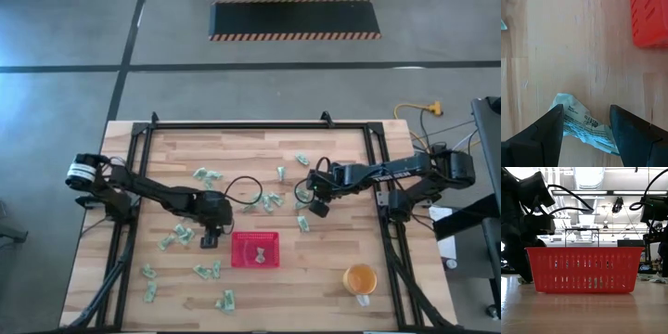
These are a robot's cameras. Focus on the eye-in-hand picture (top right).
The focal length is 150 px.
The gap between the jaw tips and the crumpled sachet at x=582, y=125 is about 11 millimeters.
